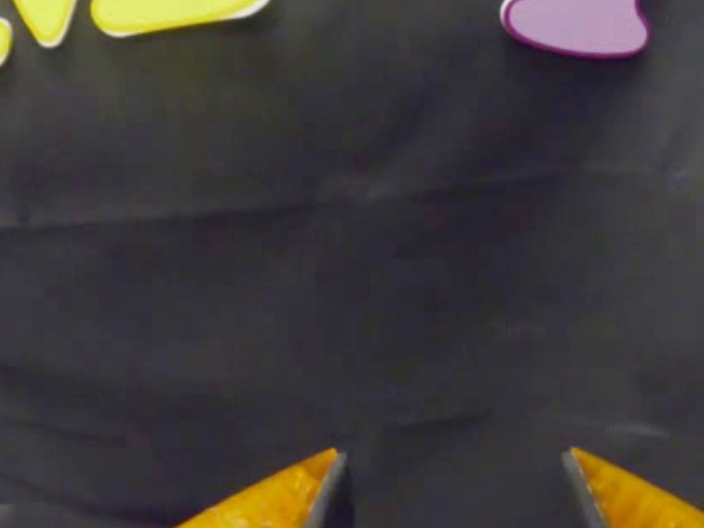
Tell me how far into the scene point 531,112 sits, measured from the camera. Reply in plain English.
Point 531,112 is at a depth of 421 mm.
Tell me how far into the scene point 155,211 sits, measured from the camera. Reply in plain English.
Point 155,211 is at a depth of 465 mm.
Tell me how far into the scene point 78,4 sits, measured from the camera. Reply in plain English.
Point 78,4 is at a depth of 365 mm.
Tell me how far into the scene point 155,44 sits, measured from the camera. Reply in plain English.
Point 155,44 is at a depth of 391 mm.
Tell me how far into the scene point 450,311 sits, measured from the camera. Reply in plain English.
Point 450,311 is at a depth of 514 mm.
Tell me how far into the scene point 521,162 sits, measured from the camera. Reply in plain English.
Point 521,162 is at a depth of 442 mm.
